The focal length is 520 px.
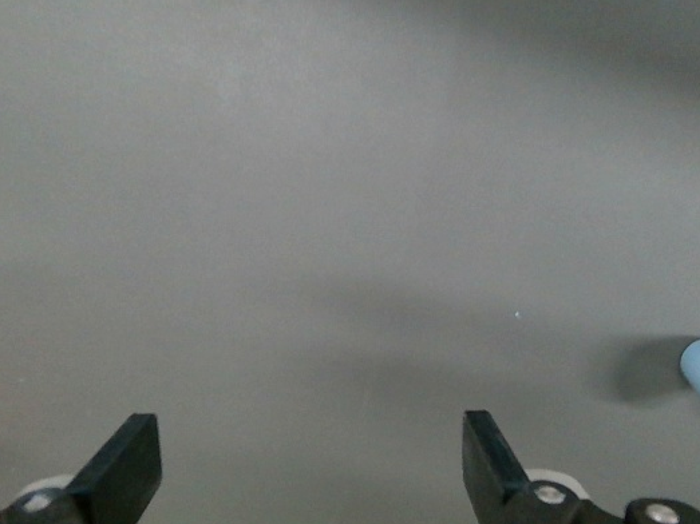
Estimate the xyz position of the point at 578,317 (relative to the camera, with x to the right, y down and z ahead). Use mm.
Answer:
(250, 61, 569)

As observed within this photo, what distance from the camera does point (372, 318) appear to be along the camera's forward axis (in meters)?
0.563

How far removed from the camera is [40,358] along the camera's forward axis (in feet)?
1.848

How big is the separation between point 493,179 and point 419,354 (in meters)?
0.204

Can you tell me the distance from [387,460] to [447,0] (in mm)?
496

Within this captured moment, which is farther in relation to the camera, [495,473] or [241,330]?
[241,330]

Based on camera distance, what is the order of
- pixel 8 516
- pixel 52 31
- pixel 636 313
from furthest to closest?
pixel 636 313, pixel 52 31, pixel 8 516

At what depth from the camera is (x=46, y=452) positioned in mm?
586

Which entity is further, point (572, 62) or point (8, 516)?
point (572, 62)

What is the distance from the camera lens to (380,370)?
0.576 metres

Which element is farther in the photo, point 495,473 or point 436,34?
point 436,34

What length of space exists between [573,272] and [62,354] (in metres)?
0.562

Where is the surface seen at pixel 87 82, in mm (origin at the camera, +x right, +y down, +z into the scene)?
(-261, -179, 506)

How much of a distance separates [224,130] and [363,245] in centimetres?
18.4

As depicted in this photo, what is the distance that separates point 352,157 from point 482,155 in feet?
0.437

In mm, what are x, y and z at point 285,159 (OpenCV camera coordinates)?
(-66, -105, 526)

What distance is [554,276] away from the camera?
1.833ft

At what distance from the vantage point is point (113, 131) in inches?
20.32

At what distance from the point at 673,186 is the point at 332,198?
0.358 m

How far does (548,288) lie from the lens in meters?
0.561

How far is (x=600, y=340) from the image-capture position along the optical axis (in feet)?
1.886

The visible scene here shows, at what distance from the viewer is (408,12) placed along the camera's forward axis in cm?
50.0

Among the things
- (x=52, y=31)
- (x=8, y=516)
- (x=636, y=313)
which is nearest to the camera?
(x=8, y=516)
